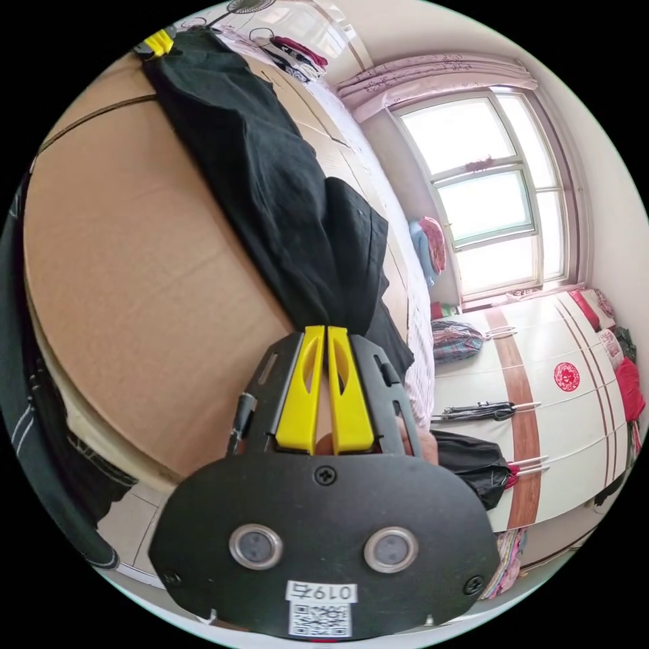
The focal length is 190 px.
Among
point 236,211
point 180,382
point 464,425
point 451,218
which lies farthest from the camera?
point 451,218

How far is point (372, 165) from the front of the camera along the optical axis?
1.346 m

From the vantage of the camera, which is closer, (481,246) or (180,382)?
(180,382)

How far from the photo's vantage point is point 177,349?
0.117 metres

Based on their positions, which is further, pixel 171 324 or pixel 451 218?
pixel 451 218

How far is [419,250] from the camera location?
6.978 feet

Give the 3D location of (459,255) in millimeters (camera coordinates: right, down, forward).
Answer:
(2445, -1343, 2773)

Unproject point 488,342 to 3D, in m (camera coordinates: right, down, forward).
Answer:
(2.407, 0.187, 2.166)

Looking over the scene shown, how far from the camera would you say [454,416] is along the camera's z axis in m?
1.787

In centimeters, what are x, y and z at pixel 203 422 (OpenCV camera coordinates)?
(-9.7, 7.4, 12.2)

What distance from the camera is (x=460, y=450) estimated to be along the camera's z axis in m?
1.355

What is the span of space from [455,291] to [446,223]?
4.167 feet

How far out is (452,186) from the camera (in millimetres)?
2082

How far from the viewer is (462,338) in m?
2.199

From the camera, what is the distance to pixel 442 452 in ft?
4.715

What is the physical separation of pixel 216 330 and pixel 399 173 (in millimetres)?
3139

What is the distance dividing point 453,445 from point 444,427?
0.379 metres

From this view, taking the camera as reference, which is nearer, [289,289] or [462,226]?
[289,289]

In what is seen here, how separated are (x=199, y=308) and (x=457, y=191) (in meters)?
3.691

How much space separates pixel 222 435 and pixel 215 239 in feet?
0.579

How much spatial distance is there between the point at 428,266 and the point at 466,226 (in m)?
1.379

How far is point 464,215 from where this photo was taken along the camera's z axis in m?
2.302

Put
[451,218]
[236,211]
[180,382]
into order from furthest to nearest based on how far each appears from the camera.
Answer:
1. [451,218]
2. [236,211]
3. [180,382]
